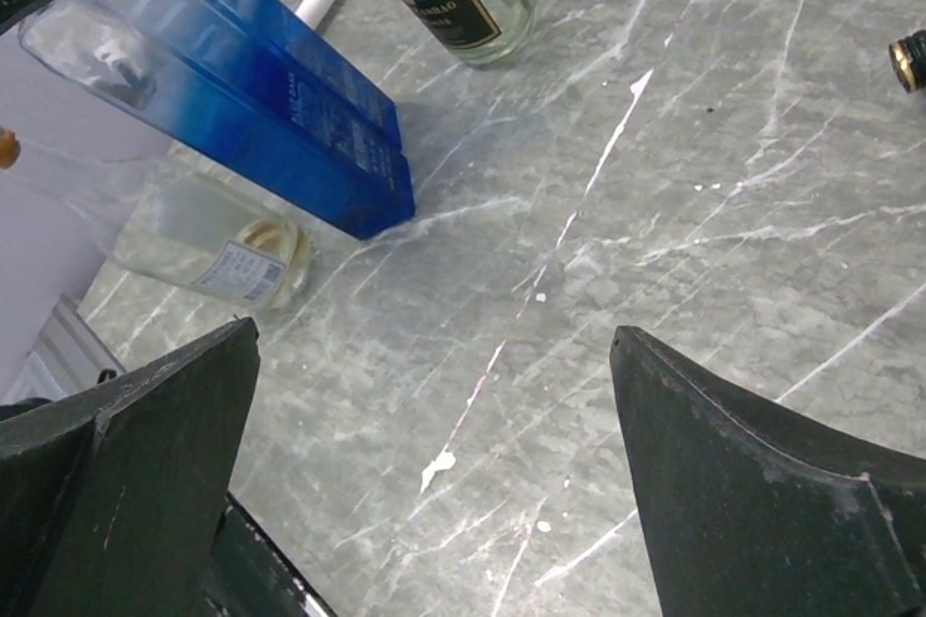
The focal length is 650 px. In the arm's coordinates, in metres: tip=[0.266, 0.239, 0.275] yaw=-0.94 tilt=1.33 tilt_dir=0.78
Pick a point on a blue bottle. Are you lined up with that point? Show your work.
Blue bottle: at (169, 35)
Spot straight below the gripper: (697, 458)
Offset right in the image ≈ -0.192 m
Offset up in the image ≈ 0.206 m
Image right, in the arm's axes = (cos(yaw), sin(yaw)) = (cos(-0.94), sin(-0.94)) = (0.590, -0.808)
Image up, in the arm's axes = (-sin(yaw), cos(yaw)) = (0.808, 0.590)
Move = offset right × image right + offset up × image up = -0.192 × (0.590, -0.808) + 0.206 × (0.808, 0.590) = (0.053, 0.277) m
Target = tip + move = (0.266, 0.239) + (0.053, 0.277) = (0.319, 0.516) m
Length of the move = √(0.053² + 0.277²) = 0.282 m
Lined up (within 0.02 m)? 0.282 ≥ 0.02, so no
